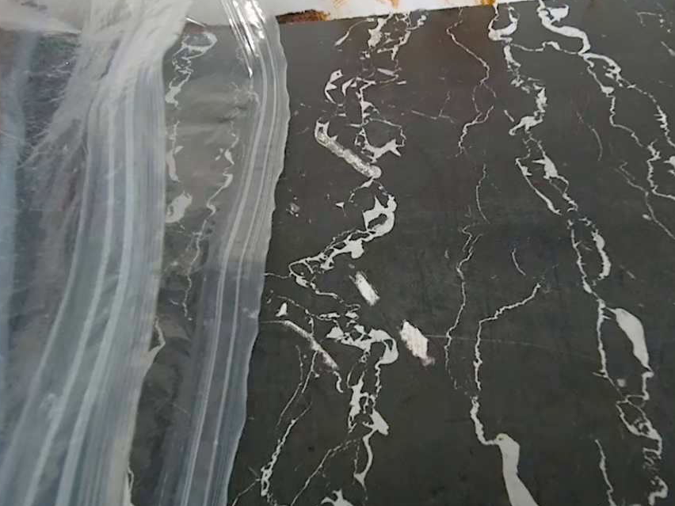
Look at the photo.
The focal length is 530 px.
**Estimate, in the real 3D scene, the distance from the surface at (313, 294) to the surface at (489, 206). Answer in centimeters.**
9.3 centimeters

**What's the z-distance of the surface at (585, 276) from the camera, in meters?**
0.213 meters

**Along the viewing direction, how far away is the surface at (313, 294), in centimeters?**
23.5 centimeters

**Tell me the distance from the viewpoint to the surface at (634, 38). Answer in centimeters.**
32.9 centimeters

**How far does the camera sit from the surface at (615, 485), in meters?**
0.157 meters

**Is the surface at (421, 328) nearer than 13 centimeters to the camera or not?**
nope

